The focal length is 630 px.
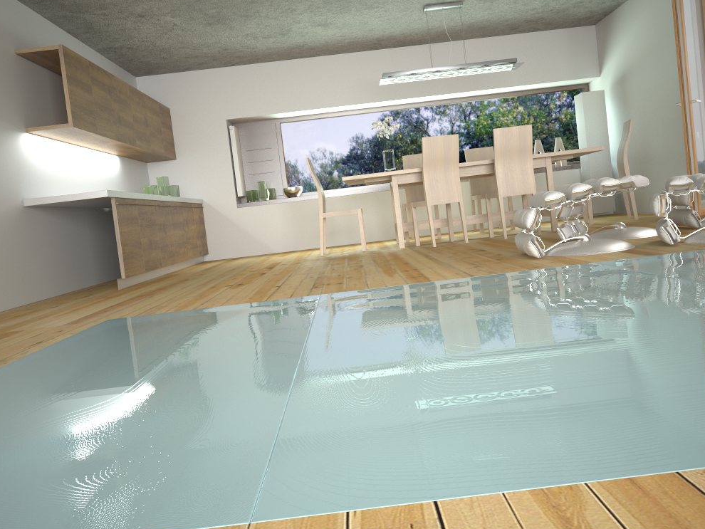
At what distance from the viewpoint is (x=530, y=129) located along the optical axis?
225 inches

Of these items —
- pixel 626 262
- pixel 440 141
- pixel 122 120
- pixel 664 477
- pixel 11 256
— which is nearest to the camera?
pixel 664 477

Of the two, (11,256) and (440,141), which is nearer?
(11,256)

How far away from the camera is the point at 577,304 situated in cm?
217

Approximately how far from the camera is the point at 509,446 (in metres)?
1.02

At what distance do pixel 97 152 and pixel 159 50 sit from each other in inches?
55.1

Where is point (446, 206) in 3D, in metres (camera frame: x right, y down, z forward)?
(0.95, -0.59, 6.32)

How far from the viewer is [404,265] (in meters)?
4.39

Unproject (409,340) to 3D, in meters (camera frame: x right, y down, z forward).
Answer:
(0.17, 0.23, 1.90)

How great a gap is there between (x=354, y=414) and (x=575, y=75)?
7888 millimetres

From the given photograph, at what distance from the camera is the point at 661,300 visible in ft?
6.75

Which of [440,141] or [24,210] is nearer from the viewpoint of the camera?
[24,210]

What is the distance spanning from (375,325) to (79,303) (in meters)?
2.89

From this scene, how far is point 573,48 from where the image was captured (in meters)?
8.05

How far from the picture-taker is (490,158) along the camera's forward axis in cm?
768

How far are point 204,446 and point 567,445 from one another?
645 mm

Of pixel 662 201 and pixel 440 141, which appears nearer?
pixel 662 201

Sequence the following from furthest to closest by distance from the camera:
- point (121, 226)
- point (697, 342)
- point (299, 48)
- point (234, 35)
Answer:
point (299, 48), point (234, 35), point (121, 226), point (697, 342)

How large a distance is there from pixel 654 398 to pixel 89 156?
6156 millimetres

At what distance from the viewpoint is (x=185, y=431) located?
4.23ft

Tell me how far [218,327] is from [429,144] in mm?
3681

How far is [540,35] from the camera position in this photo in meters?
8.04

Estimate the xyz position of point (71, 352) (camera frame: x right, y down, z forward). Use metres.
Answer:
(-1.06, 0.33, 2.41)
